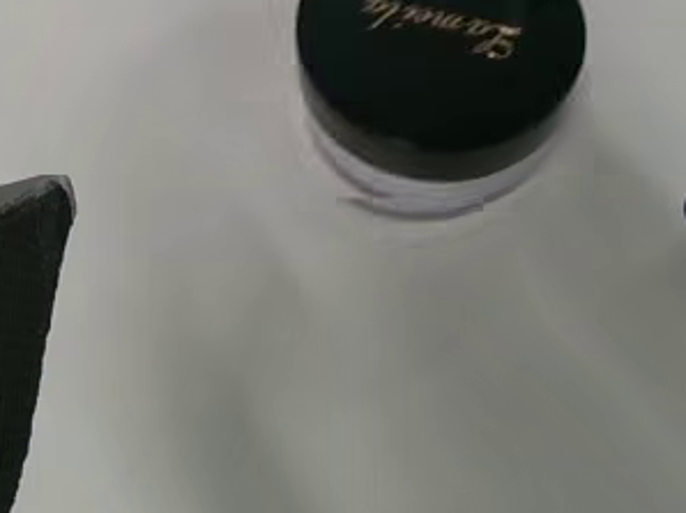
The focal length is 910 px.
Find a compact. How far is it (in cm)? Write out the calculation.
Position in the image: (440, 21)
Edges: (300, 65), (581, 65)
Size in the image = 581 - 300 = 281 px
Physical size ≈ 4.8 cm
Depth = focal length · physical size / size in the image = 910 · 4.8 / 281 = 15.5 cm
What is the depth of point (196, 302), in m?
0.166
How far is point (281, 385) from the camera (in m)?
0.158
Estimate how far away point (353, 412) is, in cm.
15.5
